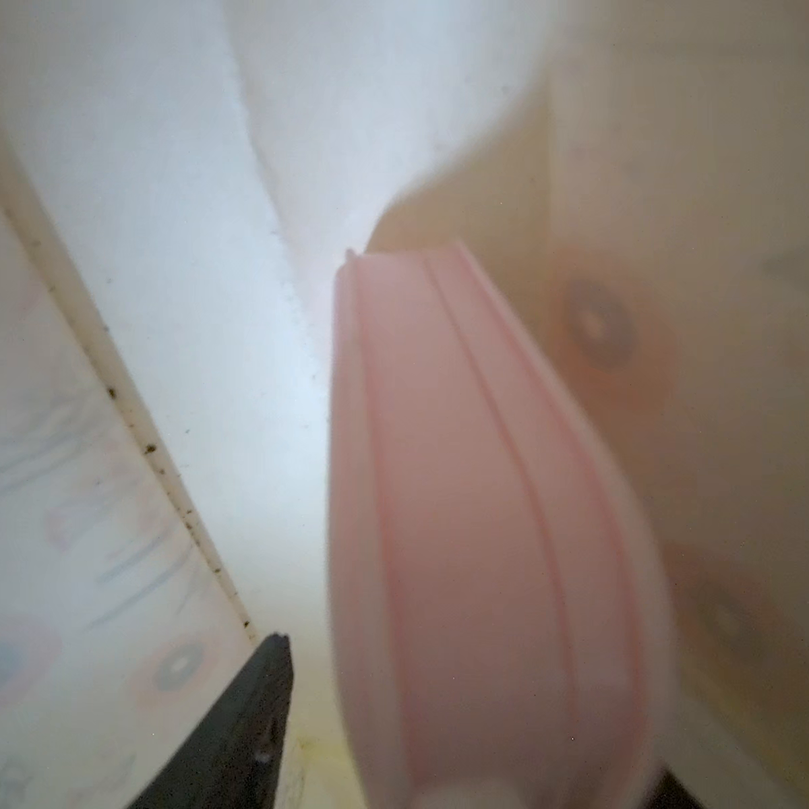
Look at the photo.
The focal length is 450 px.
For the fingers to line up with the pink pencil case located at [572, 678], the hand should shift 2 centimetres to the right.
